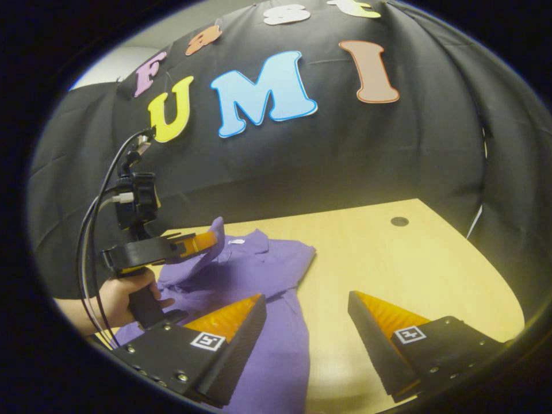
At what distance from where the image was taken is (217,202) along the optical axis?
27.70 inches

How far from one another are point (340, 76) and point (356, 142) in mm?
262

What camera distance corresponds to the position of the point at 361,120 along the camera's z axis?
0.466 m

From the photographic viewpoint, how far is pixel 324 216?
59.4cm

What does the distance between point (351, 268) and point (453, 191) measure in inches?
20.31

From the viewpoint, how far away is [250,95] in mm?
497

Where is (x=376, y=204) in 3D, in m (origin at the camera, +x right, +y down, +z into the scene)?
(0.352, -0.012, 0.581)

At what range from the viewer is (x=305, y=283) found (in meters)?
0.341

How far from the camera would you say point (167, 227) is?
873 millimetres

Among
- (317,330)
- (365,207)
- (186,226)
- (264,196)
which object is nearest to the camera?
(317,330)

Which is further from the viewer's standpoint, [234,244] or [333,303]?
[234,244]

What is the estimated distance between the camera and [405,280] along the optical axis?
25.9cm

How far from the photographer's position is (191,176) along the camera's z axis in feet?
2.256

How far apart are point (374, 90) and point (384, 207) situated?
44.8 centimetres

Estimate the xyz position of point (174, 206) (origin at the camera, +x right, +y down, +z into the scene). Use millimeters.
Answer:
(-486, -5, 783)

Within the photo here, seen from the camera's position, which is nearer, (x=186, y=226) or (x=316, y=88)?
(x=316, y=88)

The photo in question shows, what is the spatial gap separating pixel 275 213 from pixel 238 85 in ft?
1.795

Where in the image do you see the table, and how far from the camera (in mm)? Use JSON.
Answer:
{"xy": [422, 259], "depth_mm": 287}
